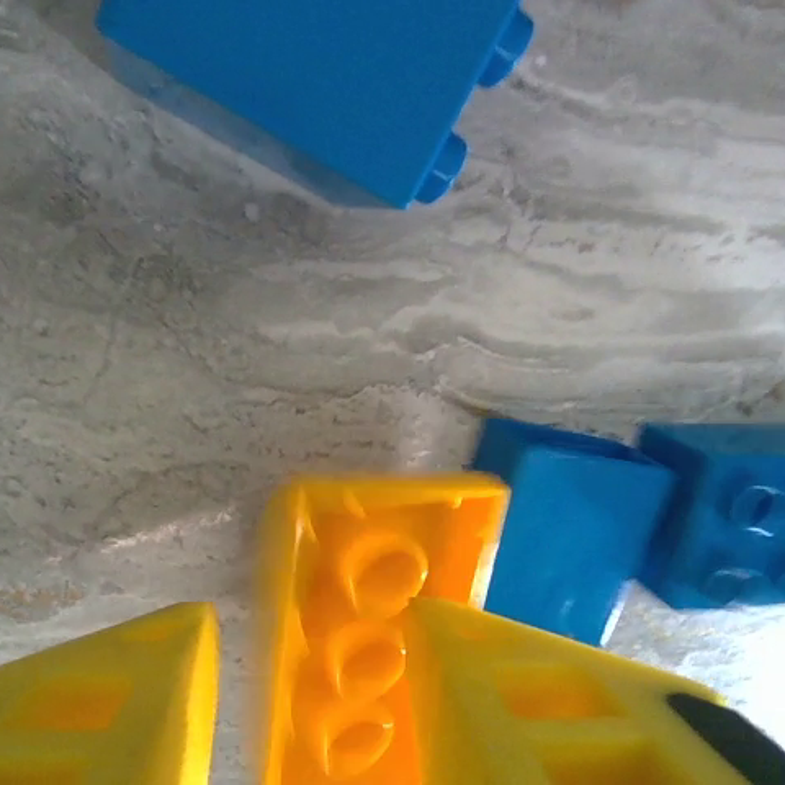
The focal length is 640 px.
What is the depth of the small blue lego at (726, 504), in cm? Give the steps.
Actual size ≈ 3.5 cm
Edges: (726, 424), (726, 604)
Size in pixels = 604 - 424 = 180 px
Distance = focal length · actual size / size in pixels = 640 · 3.5 / 180 = 12.4 cm
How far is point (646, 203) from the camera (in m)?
0.115
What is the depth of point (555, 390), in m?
0.122
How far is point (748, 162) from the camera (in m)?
0.117
